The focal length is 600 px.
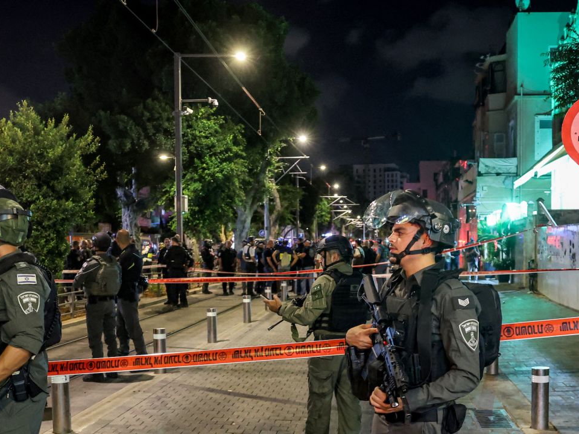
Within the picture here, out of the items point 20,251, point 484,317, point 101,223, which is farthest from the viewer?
point 101,223

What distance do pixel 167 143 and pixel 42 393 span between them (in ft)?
74.4

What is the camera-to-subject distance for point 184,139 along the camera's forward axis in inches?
981

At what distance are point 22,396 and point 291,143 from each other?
34356 mm

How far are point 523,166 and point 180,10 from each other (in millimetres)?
21198

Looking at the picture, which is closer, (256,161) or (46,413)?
(46,413)

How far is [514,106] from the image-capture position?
3581cm

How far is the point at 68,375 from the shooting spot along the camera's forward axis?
5576 mm

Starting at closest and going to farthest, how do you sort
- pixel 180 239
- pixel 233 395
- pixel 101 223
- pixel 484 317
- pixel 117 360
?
1. pixel 484 317
2. pixel 117 360
3. pixel 233 395
4. pixel 180 239
5. pixel 101 223

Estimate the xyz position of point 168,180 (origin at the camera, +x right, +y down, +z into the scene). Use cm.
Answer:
(-535, -161, 2632)

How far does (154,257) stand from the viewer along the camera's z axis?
32313 millimetres

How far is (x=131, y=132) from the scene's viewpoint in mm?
24905

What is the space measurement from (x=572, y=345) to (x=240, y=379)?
18.8 feet

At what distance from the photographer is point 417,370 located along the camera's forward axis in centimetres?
263

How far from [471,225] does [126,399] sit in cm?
4263

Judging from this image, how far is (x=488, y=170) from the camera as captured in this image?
35.6 meters

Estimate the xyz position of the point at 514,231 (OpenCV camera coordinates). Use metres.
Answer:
(9.28, 0.58, 24.85)

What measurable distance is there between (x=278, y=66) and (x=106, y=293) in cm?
2375

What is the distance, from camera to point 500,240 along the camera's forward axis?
2353 cm

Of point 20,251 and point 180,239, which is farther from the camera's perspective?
point 180,239

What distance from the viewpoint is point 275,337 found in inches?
445

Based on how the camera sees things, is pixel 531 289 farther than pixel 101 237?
Yes

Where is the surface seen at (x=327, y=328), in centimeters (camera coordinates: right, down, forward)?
(31, 91, 488)
